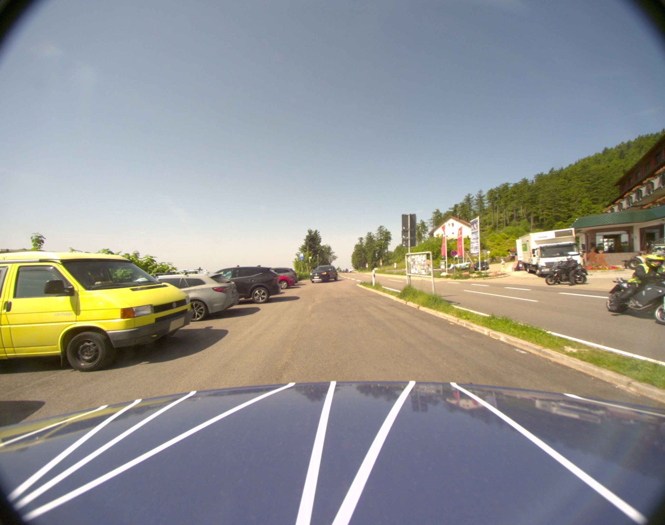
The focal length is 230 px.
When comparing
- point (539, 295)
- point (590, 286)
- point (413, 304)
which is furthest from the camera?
point (590, 286)

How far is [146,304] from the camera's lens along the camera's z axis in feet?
13.8

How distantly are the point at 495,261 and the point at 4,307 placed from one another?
194ft

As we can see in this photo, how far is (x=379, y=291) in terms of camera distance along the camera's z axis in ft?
42.9

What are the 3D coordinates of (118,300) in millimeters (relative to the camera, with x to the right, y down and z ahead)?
(-3638, 591, 3952)

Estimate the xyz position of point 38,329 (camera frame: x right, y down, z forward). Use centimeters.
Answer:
(-450, 98, 356)

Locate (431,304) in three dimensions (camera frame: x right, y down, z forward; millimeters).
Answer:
(3048, 1230, 7300)

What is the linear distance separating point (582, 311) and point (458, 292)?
18.5 ft

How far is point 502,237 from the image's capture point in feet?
193

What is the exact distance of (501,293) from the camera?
11761mm

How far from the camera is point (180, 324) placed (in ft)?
15.4

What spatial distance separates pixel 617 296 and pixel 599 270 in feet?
61.8

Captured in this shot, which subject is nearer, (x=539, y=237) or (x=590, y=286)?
(x=590, y=286)

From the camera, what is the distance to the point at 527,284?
51.6 ft

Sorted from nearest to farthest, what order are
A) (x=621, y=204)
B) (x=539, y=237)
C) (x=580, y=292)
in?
(x=580, y=292), (x=539, y=237), (x=621, y=204)

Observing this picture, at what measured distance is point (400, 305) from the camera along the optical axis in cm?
913

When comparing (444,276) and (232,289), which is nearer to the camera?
(232,289)

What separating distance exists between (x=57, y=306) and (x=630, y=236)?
43721 millimetres

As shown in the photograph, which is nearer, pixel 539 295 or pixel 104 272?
pixel 104 272

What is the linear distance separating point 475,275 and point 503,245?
43146 mm

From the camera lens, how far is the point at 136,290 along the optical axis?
183 inches

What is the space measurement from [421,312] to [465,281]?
54.4 feet

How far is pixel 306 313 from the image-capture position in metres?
8.04
